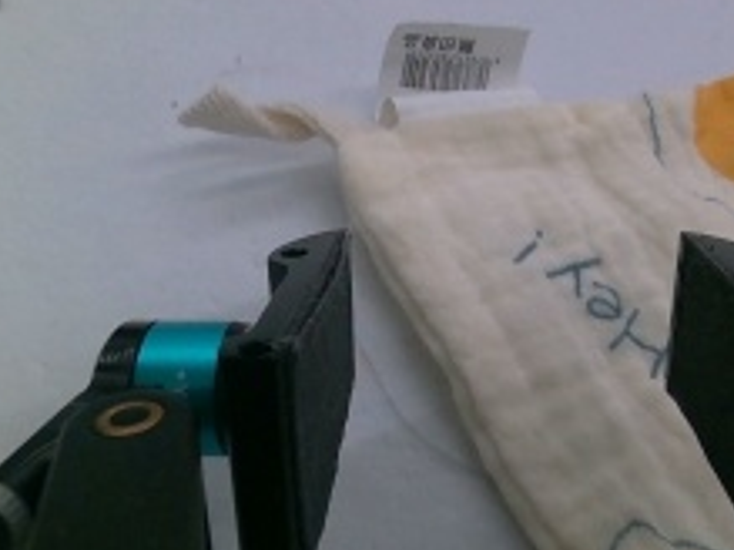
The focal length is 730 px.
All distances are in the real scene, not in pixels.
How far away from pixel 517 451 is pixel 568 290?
3.3 centimetres

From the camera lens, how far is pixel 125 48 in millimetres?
159

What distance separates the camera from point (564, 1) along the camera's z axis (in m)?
0.18

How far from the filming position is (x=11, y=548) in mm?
65

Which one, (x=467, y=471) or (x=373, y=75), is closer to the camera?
(x=467, y=471)

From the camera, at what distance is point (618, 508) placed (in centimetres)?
11.1

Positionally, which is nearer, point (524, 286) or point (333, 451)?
point (333, 451)

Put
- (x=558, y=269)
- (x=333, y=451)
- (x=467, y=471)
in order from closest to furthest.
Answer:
1. (x=333, y=451)
2. (x=467, y=471)
3. (x=558, y=269)

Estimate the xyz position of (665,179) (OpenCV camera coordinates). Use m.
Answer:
(0.063, -0.020, 0.148)

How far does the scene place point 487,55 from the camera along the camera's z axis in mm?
156

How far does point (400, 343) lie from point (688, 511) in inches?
2.11

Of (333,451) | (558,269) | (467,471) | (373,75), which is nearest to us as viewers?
(333,451)

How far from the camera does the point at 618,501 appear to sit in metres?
0.11

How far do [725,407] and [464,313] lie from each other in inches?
2.10

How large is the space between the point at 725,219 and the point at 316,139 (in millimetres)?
85

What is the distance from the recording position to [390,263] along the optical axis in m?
0.13

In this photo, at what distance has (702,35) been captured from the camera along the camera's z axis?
17.7cm

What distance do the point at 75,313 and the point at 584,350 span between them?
86mm

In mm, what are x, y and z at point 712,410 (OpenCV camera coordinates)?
(42, 17, 85)

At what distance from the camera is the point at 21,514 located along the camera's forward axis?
67 mm

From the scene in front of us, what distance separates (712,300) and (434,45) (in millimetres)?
90

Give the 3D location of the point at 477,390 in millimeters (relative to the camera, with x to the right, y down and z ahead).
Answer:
(19, 19, 121)

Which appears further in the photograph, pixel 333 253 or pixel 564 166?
pixel 564 166
